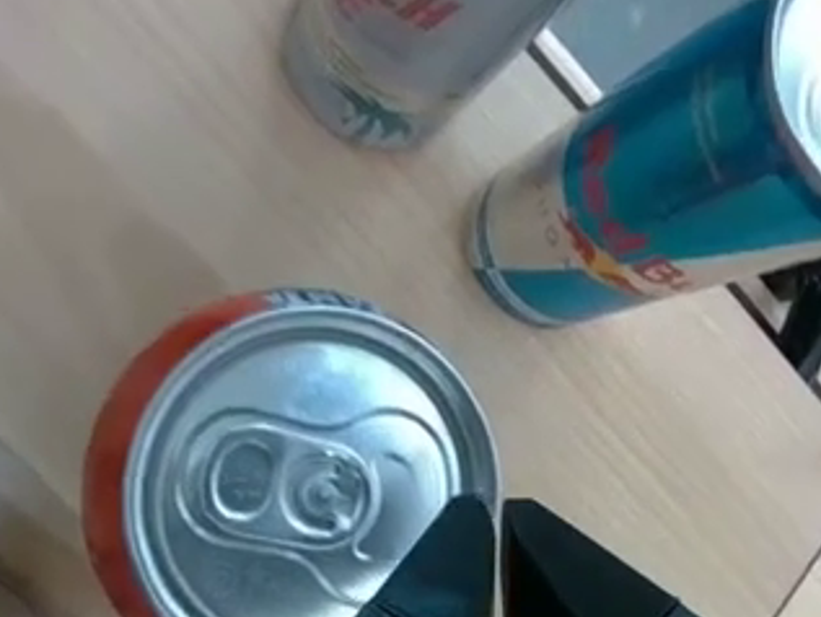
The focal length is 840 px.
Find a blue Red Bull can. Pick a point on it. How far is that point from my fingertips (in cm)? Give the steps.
Where the fingertips would meet: pixel (512, 540), depth: about 10.9 cm
Blue Red Bull can: pixel (791, 143), depth: about 13.7 cm
Ahead = object depth - fingertip depth = 13.7 - 10.9 = 2.8 cm
Right of the fingertips: about 4.9 cm
Down from the fingertips: about -6.0 cm
Total distance = sqrt(ahead^2 + right^2 + down^2) = sqrt(2.8^2 + 4.9^2 + (-6.0)^2) = 8.2 cm
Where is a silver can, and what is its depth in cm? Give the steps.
Pixel: (291, 434)
Edges: (114, 603), (420, 339)
Apparent size = sqrt((420 - 114)^2 + (603 - 339)^2) = 404 px
Actual size: about 5.8 cm
Distance = focal length * actual size / apparent size = 840 * 5.8 / 404 = 12.1 cm
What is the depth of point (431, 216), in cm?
25.7
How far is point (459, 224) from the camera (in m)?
0.260
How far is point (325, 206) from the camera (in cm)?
24.6
